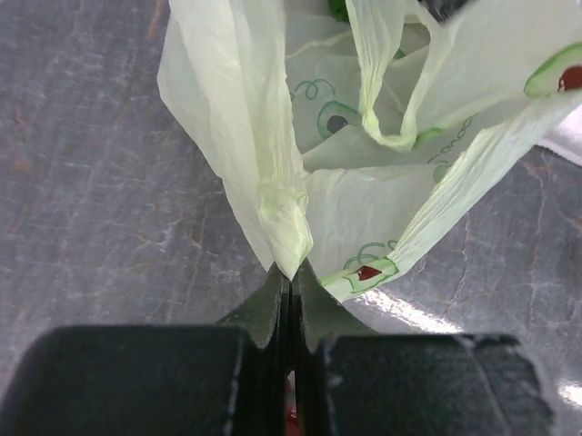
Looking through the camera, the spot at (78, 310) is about 30.8 cm away.
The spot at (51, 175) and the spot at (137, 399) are 38.4 cm apart.
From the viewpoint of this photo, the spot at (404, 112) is 34.4 cm away.
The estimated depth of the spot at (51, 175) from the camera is 33.8 cm.
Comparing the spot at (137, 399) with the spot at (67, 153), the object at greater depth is the spot at (67, 153).
